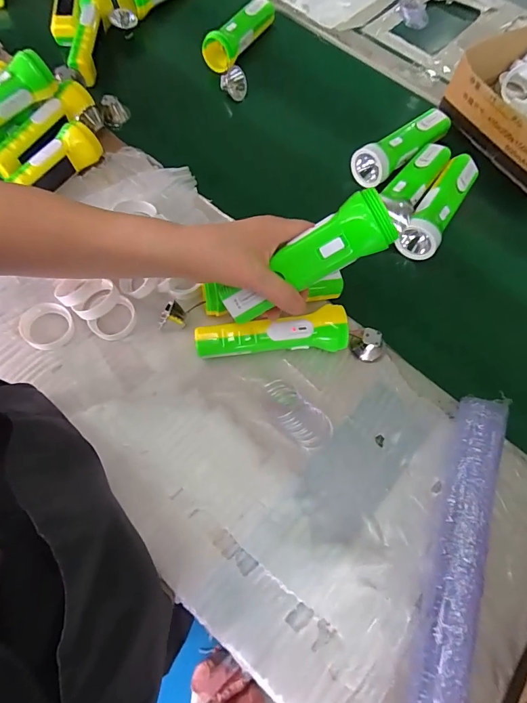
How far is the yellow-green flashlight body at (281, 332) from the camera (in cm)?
43.0
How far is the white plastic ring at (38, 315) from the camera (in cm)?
42.7
